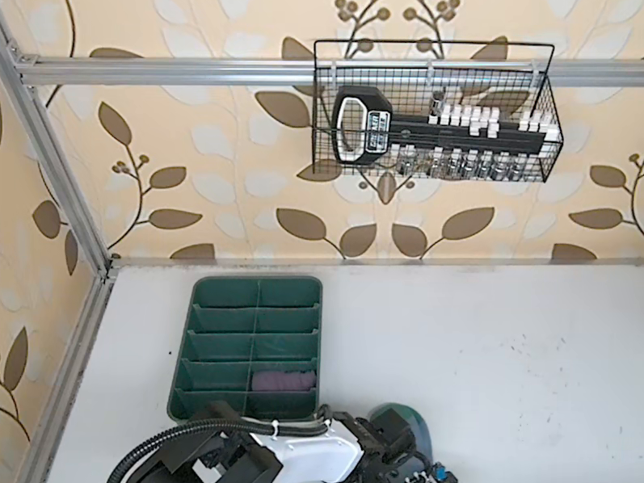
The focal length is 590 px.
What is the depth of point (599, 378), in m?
1.062
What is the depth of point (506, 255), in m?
1.251
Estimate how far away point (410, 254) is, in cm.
125.5
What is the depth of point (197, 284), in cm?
107.8
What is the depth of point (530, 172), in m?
0.894
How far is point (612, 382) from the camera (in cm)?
103.8
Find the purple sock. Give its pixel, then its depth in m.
(261, 380), 0.980 m
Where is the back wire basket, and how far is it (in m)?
(429, 111), 0.821 m
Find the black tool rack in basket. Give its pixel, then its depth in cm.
(445, 140), 84.6 cm
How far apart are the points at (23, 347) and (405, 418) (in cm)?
66.5
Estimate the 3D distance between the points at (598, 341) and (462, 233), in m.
0.332
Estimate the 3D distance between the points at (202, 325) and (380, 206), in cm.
41.0
